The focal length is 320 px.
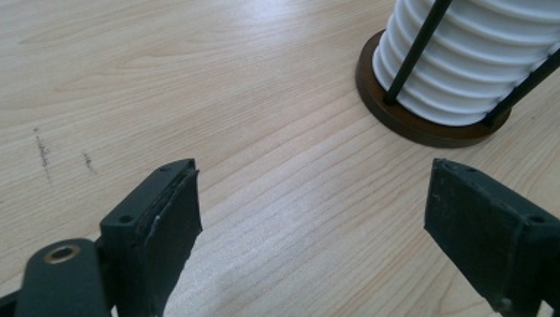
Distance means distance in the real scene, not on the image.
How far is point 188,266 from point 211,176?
0.166 ft

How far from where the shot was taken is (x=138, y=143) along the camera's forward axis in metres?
0.191

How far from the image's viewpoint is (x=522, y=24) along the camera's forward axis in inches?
5.45

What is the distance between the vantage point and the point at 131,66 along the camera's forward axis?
221 millimetres

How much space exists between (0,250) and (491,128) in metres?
0.285

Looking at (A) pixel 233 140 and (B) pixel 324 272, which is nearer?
(B) pixel 324 272

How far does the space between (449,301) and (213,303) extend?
11.7 centimetres

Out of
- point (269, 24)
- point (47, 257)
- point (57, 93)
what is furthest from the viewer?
point (269, 24)

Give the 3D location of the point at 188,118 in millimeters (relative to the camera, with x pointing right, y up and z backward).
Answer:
(-58, 26, -203)

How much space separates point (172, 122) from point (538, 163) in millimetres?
236

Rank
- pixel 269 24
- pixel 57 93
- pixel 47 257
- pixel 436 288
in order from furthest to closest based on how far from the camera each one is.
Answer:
pixel 269 24
pixel 57 93
pixel 436 288
pixel 47 257

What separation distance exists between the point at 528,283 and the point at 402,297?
10.2 centimetres

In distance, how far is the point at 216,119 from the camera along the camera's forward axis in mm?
204

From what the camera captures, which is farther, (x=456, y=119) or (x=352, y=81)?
(x=352, y=81)

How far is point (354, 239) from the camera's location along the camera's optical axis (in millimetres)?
171

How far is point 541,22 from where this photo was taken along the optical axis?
136 mm

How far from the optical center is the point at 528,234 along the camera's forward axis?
0.063 metres

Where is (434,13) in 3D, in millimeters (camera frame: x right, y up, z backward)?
(72, 67, -146)

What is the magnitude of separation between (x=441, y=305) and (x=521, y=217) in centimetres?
11.4

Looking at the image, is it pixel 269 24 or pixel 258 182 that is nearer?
pixel 258 182

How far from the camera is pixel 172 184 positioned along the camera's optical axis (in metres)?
0.085

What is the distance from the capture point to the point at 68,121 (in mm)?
195

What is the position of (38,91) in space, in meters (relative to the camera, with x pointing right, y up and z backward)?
(-0.156, 0.043, -0.204)
